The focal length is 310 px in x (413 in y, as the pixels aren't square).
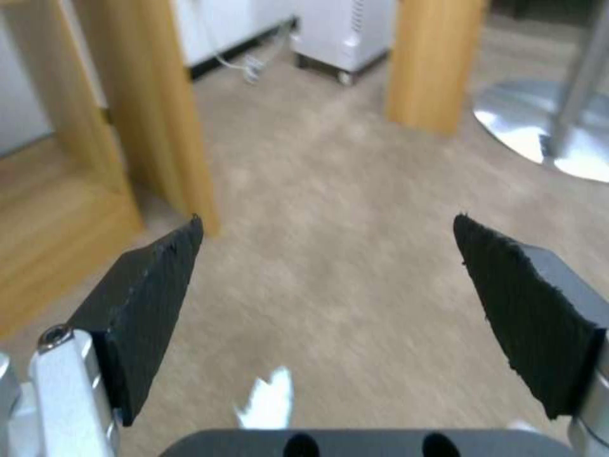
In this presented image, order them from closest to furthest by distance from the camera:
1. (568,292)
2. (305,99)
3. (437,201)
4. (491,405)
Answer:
(568,292) → (491,405) → (437,201) → (305,99)

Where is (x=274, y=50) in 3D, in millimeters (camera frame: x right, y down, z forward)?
(-157, -692, 1576)

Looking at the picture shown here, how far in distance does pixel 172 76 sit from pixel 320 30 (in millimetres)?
821

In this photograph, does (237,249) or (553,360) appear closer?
(553,360)

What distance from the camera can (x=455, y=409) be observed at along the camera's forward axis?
0.475 m

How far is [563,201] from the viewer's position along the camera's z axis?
77.0cm

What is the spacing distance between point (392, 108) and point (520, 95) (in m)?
0.522

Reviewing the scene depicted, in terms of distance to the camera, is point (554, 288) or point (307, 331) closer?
point (554, 288)

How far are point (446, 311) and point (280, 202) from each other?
440 mm

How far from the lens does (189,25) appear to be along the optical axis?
126.7 centimetres

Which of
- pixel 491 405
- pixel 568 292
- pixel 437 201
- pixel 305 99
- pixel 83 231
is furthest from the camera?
pixel 305 99

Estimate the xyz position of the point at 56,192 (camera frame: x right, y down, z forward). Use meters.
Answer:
(-0.571, -0.065, 0.699)

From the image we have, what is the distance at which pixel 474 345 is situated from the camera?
1.770ft

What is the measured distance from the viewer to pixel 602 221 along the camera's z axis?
720 mm

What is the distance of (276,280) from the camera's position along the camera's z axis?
0.647 meters

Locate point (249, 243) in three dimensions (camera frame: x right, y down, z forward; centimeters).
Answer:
(-12.9, 2.5, 71.7)

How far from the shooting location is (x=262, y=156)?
94.8cm

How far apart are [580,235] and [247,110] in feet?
3.366

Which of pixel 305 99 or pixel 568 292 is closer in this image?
pixel 568 292

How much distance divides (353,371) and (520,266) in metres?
0.465

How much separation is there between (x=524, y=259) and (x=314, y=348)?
19.18 inches

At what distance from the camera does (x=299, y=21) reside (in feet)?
4.090

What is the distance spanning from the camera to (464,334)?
554 mm
